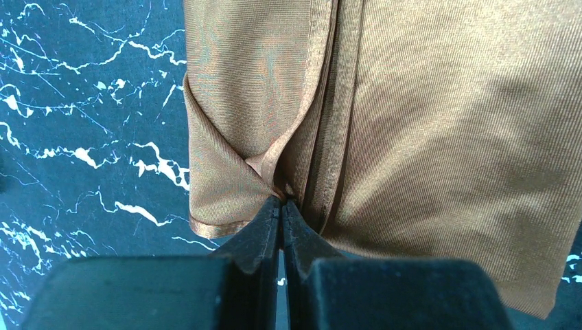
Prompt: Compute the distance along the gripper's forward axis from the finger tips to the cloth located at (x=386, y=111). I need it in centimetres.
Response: Roughly 1 cm ahead of the tips.

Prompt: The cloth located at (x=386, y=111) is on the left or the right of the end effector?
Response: Right, judging by the image.

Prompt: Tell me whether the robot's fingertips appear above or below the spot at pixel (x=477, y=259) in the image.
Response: The robot's fingertips appear above the spot at pixel (x=477, y=259) in the image.

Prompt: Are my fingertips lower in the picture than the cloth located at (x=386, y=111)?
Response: Yes.

